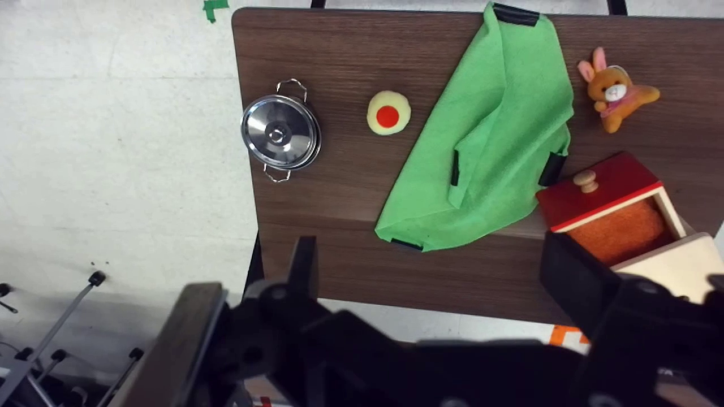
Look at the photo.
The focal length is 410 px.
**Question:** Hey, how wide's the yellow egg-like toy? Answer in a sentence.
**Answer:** The yellow egg-like toy is roughly 5 centimeters across.

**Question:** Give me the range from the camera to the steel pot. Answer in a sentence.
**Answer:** The steel pot lies at roughly 53 centimeters from the camera.

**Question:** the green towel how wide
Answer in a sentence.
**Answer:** To fit around the green towel, the fingers should spread 16 centimeters.

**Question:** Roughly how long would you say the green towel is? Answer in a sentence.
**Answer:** From one end to the other, the green towel is roughly 32 centimeters.

